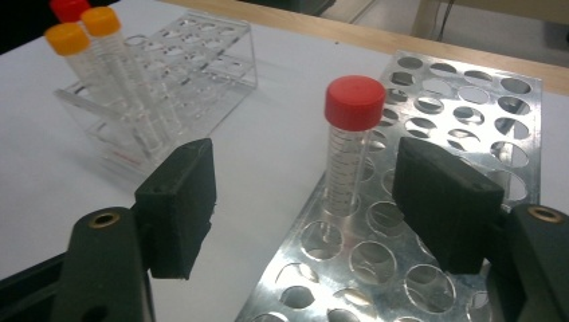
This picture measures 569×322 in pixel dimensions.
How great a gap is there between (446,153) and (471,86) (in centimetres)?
14.8

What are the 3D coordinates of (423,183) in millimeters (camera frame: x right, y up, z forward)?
(41, -7, 86)

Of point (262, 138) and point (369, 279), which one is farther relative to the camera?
point (262, 138)

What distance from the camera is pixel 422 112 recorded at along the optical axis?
18.5cm

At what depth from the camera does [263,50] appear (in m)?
0.39

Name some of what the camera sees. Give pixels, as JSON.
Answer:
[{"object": "red-capped clear plastic tube", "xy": [349, 142]}]

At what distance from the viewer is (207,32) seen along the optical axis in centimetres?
27.4

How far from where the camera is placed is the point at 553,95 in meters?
0.30

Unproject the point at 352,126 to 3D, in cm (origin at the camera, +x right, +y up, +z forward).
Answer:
(2.4, 1.2, 10.3)

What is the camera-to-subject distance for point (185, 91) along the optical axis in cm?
24.1

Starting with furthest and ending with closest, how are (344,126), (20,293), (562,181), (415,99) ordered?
(562,181) > (415,99) > (344,126) > (20,293)

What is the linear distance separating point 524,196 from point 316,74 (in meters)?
0.25

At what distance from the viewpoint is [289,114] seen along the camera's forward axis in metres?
0.30

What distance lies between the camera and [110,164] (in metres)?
0.27

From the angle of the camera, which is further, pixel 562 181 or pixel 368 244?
pixel 562 181

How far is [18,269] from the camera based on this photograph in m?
0.20

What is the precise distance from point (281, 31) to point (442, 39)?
1.71 meters

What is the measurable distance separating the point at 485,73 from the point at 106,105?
274 millimetres
